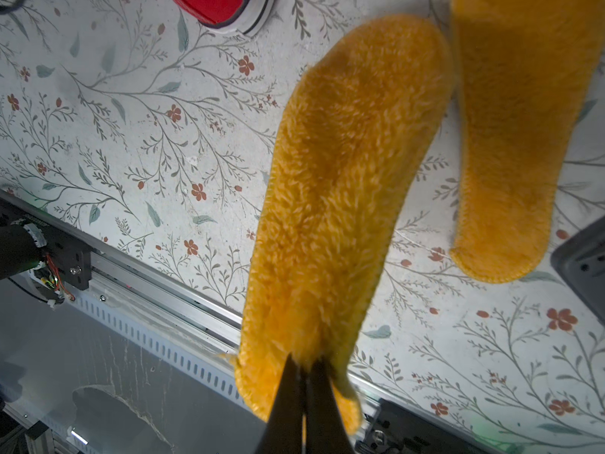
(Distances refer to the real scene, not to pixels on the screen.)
- How distant is the spot at x=497, y=51 from the spot at x=234, y=347? Answer in a sentence.
- That's roughly 35.5 cm.
- Which is farther from the spot the photo was taken from, the spot at x=472, y=250 or the spot at x=446, y=325? Answer in a sentence.
- That's the spot at x=446, y=325.
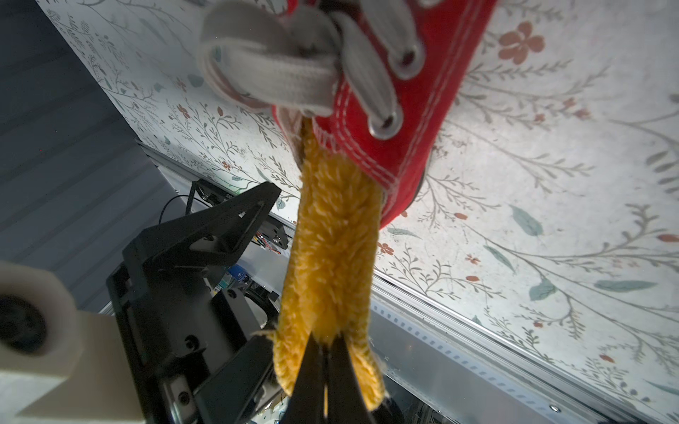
- How distant is the spot at x=595, y=136 from the spot at x=355, y=363? Answer in a sentence.
- That's roughly 13.1 cm.
- Which is farther from the spot the photo was taken from, the spot at x=355, y=363 or the spot at x=383, y=290? Answer in a sentence.
- That's the spot at x=383, y=290.
